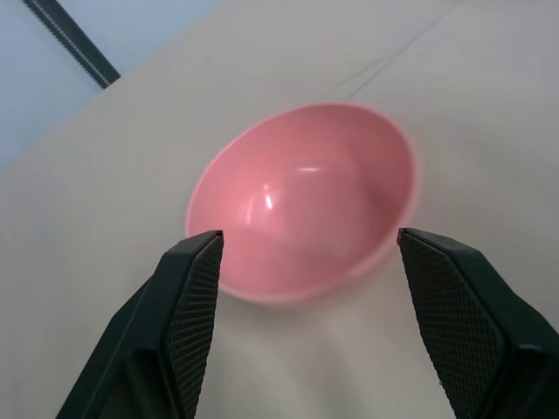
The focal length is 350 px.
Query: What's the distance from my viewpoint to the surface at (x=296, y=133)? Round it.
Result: 25 centimeters
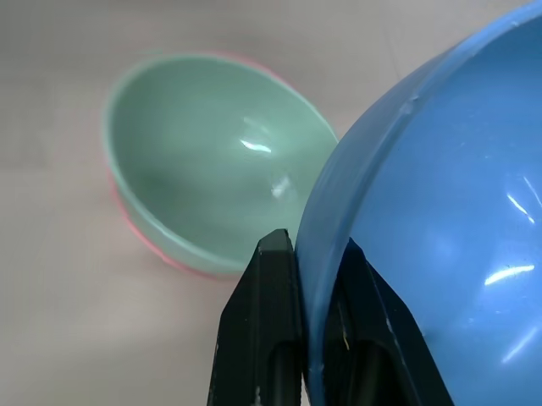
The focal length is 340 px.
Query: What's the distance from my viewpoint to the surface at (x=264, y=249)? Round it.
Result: 8 centimeters
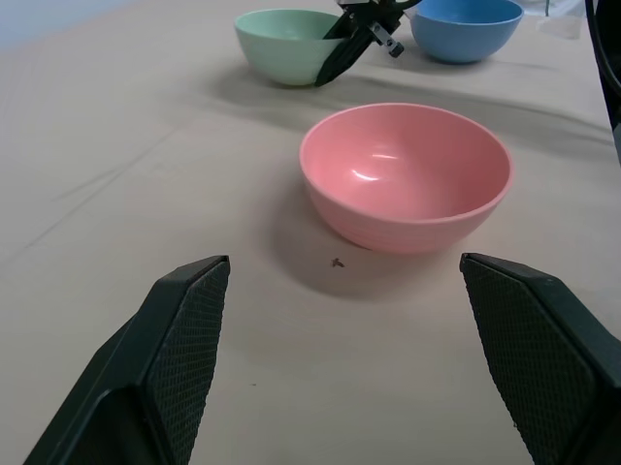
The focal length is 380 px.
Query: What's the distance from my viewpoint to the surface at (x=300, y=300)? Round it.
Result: 22 centimeters
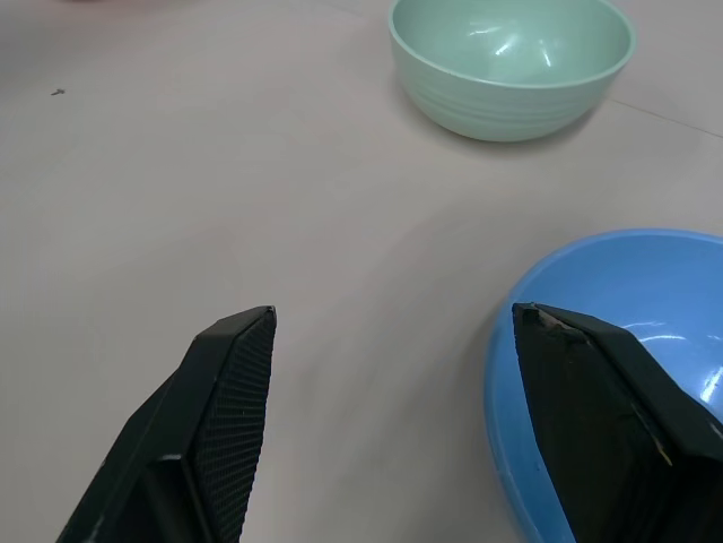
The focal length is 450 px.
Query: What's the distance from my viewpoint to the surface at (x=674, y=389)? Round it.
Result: 6 centimeters
